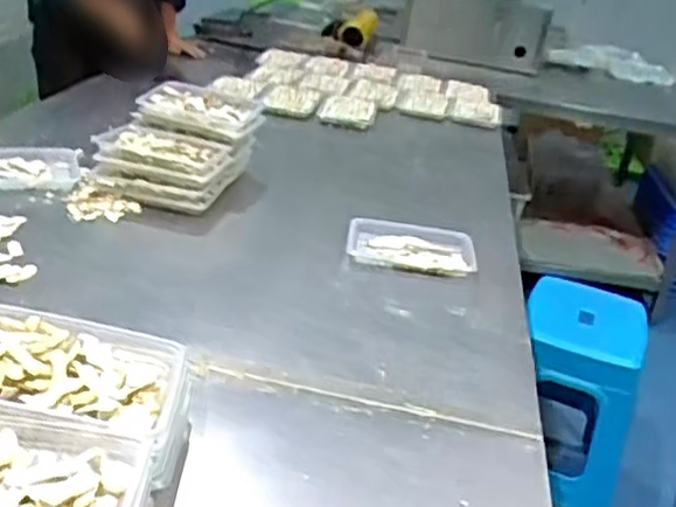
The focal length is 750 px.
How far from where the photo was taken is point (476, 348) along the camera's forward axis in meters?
0.99

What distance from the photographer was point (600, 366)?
1527 millimetres

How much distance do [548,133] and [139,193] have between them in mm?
1799

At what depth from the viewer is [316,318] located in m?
1.01

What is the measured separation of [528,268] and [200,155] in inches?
58.91

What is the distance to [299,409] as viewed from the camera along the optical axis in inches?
33.34

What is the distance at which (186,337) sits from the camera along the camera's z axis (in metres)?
0.93

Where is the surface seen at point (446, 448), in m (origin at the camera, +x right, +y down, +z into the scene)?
(0.117, 0.209, 0.810)

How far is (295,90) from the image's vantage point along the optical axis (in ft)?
6.48

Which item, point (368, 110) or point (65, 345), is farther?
point (368, 110)

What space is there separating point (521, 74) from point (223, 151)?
117.3 centimetres

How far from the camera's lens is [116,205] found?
124.6 centimetres

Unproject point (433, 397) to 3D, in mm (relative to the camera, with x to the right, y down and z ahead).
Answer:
(113, 171, 894)

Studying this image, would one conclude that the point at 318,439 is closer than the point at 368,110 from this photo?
Yes

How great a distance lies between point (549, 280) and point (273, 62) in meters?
1.07

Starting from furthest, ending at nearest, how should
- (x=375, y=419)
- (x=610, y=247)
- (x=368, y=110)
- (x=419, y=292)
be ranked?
(x=610, y=247) > (x=368, y=110) > (x=419, y=292) > (x=375, y=419)

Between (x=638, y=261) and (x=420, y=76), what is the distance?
37.66 inches

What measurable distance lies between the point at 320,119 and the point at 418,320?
0.87m

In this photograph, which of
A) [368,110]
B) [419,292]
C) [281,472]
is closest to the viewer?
[281,472]

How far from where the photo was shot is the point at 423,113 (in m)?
1.97

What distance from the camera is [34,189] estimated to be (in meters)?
1.26

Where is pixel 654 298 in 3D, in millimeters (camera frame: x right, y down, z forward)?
(1026, 146, 2450)

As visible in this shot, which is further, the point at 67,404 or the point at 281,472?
the point at 281,472
